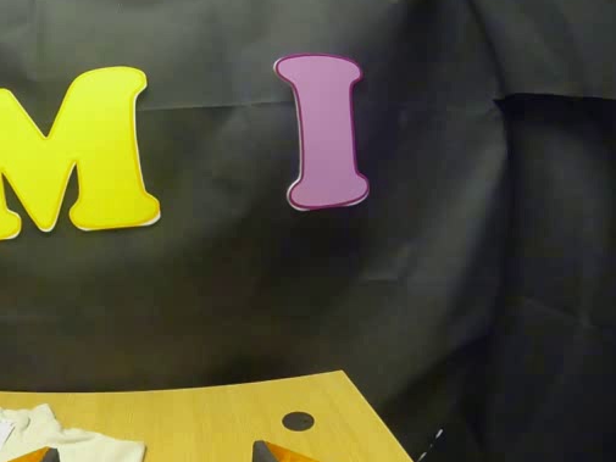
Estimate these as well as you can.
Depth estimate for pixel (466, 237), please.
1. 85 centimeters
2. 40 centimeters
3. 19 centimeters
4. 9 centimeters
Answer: 1
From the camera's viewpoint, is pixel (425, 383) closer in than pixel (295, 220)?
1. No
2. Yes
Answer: 1
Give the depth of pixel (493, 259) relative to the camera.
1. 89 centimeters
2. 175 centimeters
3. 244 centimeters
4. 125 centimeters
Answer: 1
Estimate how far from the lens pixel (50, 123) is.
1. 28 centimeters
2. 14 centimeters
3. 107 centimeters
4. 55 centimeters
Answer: 4
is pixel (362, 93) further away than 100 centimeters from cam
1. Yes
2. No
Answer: 2
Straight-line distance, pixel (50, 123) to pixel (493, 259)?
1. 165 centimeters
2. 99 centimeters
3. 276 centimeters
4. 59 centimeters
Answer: 2
